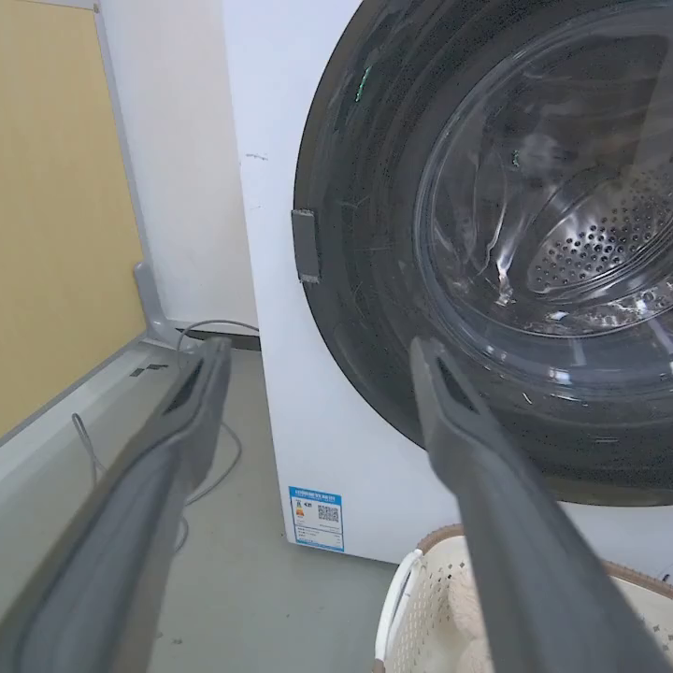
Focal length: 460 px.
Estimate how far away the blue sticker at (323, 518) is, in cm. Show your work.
Actual span ≈ 7.0 cm
Opposite edges: (292, 520), (342, 517)
Span in the image = √((342 - 292)² + (520 - 517)²) = 50 px
Distance = focal length × actual span / span in the image = 460 × 7.0 / 50 = 64.4 cm
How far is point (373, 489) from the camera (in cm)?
54.6
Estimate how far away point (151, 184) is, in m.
1.046
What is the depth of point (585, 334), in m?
0.432
